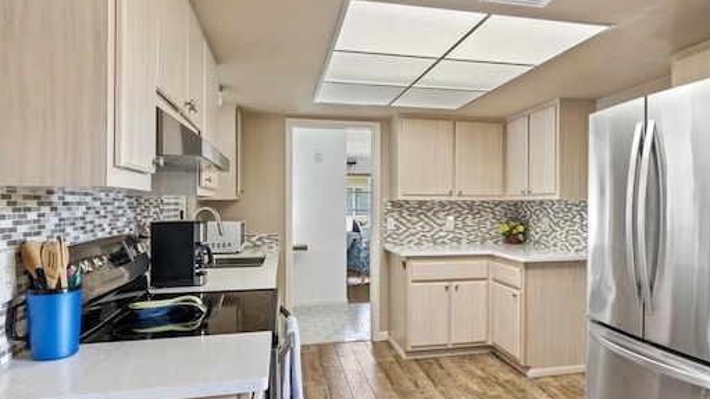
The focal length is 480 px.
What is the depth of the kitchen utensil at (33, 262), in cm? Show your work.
Opposite edges: (30, 240), (36, 289)
True size: about 13.1 cm
Apparent size = sqrt((36 - 30)^2 + (289 - 240)^2) = 49 px
Depth = focal length * true size / apparent size = 480 * 13.1 / 49 = 128.3 cm
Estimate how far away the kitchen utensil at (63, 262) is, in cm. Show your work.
Opposite edges: (61, 235), (65, 289)
True size: about 14.1 cm
Apparent size = sqrt((65 - 61)^2 + (289 - 235)^2) = 54 px
Depth = focal length * true size / apparent size = 480 * 14.1 / 54 = 125.3 cm
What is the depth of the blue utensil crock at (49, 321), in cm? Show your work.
Opposite edges: (7, 325), (81, 325)
True size: about 19.2 cm
Apparent size = 81 - 7 = 74 px
Depth = focal length * true size / apparent size = 480 * 19.2 / 74 = 124.5 cm
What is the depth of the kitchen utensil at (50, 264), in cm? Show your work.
Opposite edges: (50, 240), (51, 289)
True size: about 12.8 cm
Apparent size = sqrt((51 - 50)^2 + (289 - 240)^2) = 49 px
Depth = focal length * true size / apparent size = 480 * 12.8 / 49 = 125.4 cm
